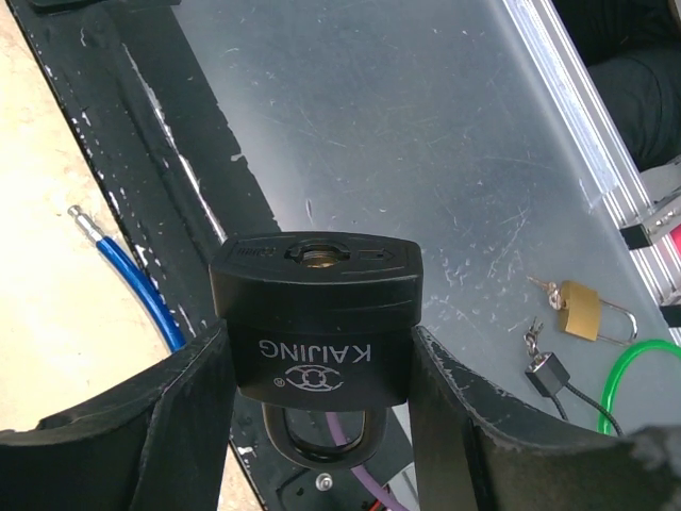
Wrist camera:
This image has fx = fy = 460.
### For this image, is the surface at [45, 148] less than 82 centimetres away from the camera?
yes

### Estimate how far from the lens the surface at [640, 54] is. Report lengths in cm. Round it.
The camera sees the surface at [640, 54] at a depth of 68 centimetres.

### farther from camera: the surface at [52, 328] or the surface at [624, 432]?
Measured from the camera, the farther of the surface at [52, 328] and the surface at [624, 432] is the surface at [624, 432].

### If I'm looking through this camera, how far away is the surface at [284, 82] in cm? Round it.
From the look of it, the surface at [284, 82] is 42 centimetres from the camera.

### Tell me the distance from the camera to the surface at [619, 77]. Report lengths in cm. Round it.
The surface at [619, 77] sits 64 centimetres from the camera.

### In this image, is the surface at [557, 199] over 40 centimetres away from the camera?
yes

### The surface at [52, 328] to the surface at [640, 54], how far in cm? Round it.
The distance of the surface at [52, 328] from the surface at [640, 54] is about 83 centimetres.

